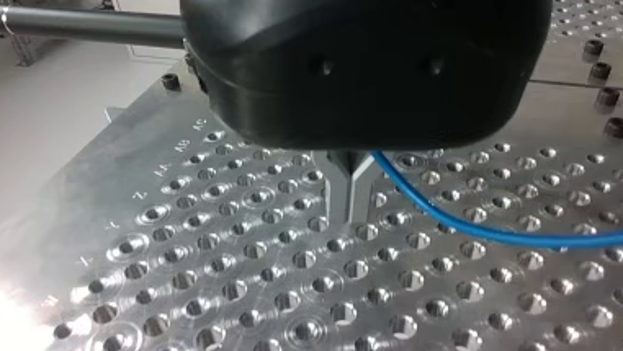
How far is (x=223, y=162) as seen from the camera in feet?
0.781

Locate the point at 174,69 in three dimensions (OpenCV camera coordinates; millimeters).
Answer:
(-88, -68, 320)

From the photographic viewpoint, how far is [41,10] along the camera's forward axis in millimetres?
487

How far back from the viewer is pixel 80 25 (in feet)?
1.554

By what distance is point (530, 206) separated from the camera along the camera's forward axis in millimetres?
204

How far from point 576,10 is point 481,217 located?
23.4cm

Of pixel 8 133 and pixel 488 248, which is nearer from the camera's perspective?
pixel 488 248

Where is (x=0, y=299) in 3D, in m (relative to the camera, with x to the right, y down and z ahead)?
(-0.112, 0.045, 0.179)

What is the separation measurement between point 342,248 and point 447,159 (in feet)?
0.242

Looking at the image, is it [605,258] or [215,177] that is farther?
[215,177]

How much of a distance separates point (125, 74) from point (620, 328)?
189.5cm

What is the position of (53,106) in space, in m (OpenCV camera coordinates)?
(-0.869, -0.231, 1.678)

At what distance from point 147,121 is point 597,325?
22.6 centimetres

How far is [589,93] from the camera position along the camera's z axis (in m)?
0.269

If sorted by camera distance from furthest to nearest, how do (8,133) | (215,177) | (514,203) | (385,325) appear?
(8,133) → (215,177) → (514,203) → (385,325)

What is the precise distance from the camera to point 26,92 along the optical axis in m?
1.767

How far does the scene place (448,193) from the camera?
0.214 m

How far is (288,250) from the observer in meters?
0.191

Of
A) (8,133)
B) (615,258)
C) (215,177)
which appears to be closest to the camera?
(615,258)

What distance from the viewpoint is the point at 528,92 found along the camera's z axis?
273 mm

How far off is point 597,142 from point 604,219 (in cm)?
5.5

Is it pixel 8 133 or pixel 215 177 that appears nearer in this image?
pixel 215 177

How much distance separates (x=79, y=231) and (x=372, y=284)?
12.2cm
